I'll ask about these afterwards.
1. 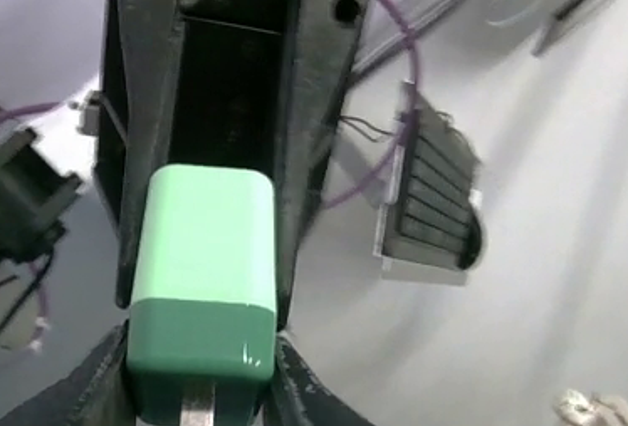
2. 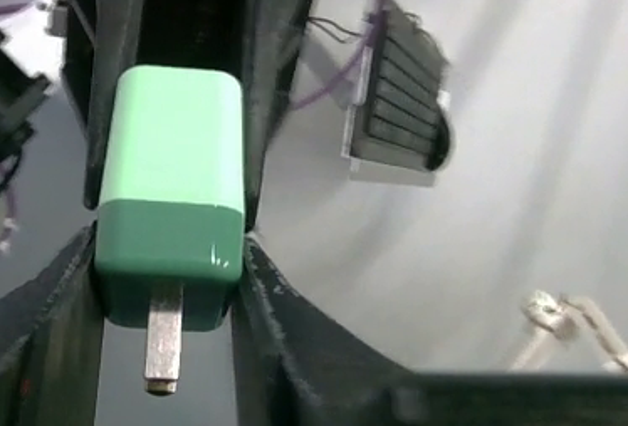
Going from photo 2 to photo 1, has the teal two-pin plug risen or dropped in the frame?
dropped
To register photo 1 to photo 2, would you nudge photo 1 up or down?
up
